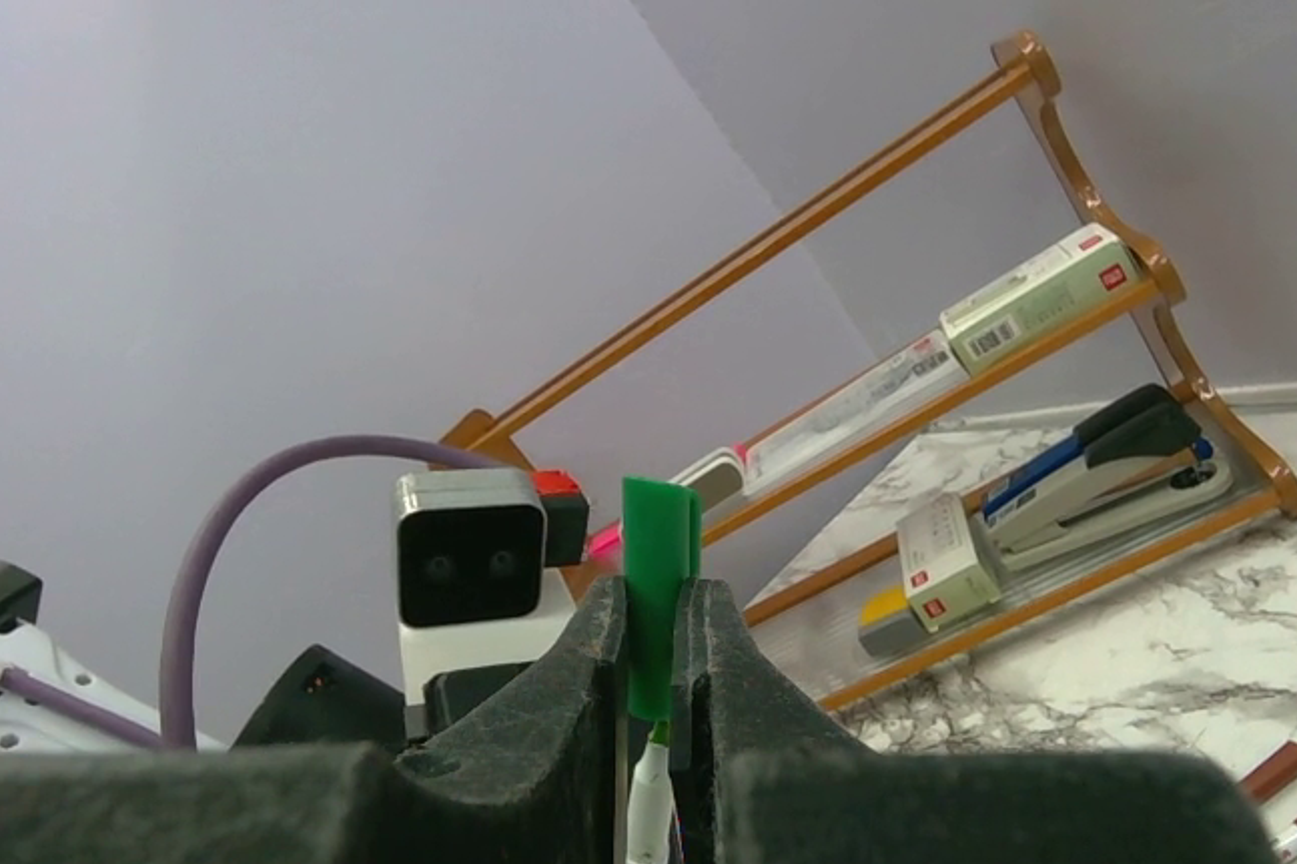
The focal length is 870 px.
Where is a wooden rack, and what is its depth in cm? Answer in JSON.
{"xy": [1025, 81], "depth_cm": 48.7}
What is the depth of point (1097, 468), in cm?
55.7
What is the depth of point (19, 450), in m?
0.65
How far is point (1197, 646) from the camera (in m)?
0.47
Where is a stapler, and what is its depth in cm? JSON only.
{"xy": [1131, 470], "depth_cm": 55.1}
